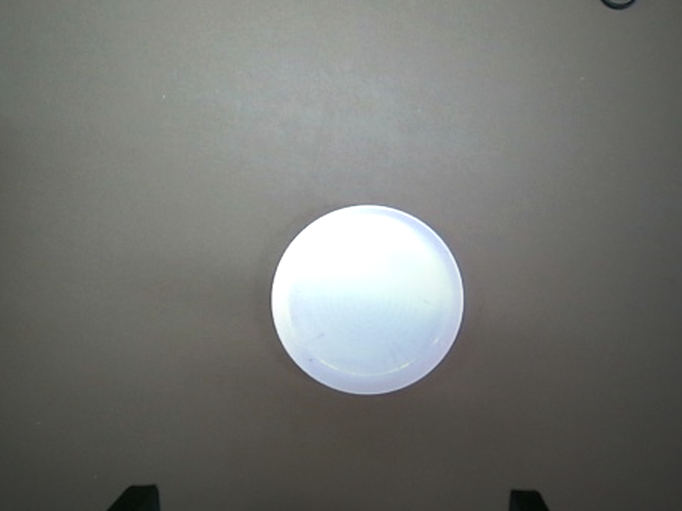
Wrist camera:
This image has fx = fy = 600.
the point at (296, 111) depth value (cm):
58
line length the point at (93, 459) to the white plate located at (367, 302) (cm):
32
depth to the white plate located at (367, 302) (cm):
59
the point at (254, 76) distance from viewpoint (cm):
57
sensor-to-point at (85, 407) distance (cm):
61
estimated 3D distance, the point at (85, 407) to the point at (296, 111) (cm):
36
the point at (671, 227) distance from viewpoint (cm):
57
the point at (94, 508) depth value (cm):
61
